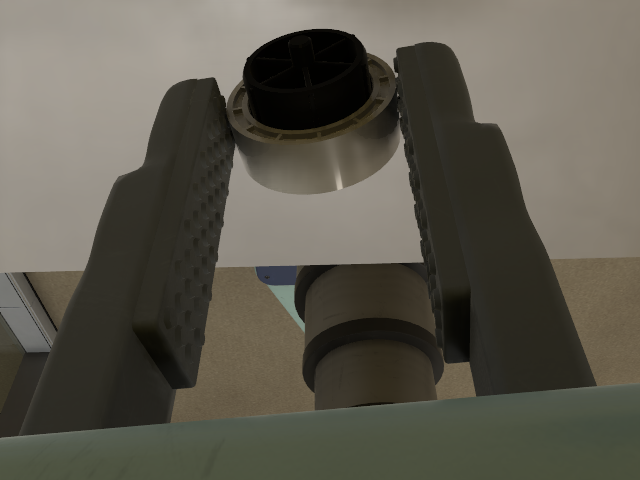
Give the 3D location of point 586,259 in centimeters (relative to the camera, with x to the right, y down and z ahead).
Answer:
(60.3, 4.4, 133.8)

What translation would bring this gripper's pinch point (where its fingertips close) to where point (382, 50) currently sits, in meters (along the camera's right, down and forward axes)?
(0.019, -0.014, 0.037)

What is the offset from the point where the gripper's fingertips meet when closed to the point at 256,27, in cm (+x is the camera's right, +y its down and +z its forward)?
(-1.5, -1.9, 3.2)

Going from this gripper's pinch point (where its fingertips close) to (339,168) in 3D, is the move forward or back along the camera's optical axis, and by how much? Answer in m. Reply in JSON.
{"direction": "back", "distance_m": 0.018}

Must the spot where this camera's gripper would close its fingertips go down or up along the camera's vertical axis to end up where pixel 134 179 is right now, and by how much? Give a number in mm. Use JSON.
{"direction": "down", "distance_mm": 29}

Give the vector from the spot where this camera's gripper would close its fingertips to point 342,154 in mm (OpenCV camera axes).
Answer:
(6, 23, -20)

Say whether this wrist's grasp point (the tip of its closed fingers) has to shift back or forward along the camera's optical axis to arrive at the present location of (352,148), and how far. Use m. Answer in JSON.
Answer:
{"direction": "back", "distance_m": 0.020}

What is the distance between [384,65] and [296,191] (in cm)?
3.2

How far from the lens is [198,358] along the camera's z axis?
3.43 inches

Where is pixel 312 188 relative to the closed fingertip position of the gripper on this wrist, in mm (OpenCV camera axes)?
(0, 29, -16)

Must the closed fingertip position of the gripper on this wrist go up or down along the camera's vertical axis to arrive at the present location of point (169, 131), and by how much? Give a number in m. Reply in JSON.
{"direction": "down", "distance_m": 0.020}

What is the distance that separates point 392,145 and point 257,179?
28 mm

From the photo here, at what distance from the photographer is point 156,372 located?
0.080m

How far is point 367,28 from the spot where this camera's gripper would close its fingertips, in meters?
0.040

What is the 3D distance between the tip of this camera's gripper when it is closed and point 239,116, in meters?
0.023

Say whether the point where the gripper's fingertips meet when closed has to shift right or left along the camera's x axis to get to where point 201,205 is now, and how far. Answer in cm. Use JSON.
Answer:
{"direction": "left", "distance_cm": 1.8}

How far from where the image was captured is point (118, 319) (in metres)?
0.074

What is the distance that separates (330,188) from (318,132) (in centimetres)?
1.1

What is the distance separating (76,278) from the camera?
136.7 cm

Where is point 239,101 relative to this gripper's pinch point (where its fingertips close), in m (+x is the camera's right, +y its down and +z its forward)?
(-0.015, 0.011, -0.007)
